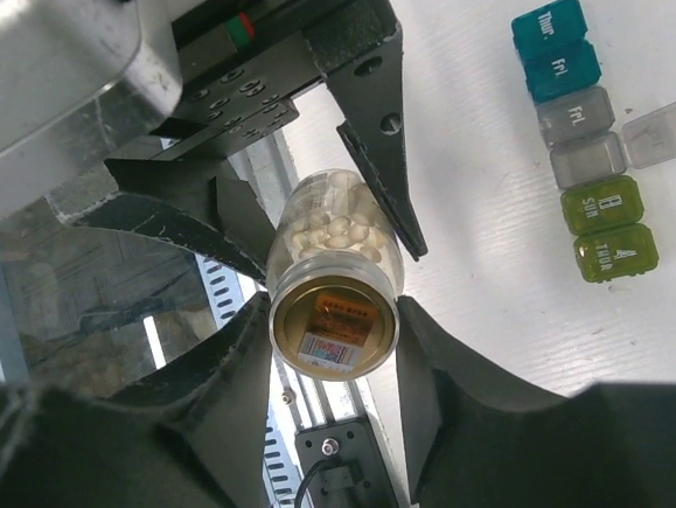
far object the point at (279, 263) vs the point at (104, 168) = the point at (279, 263)
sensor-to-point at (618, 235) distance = 26.5 cm
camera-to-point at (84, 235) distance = 48.7 cm
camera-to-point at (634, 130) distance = 25.7 cm
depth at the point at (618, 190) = 26.5 cm
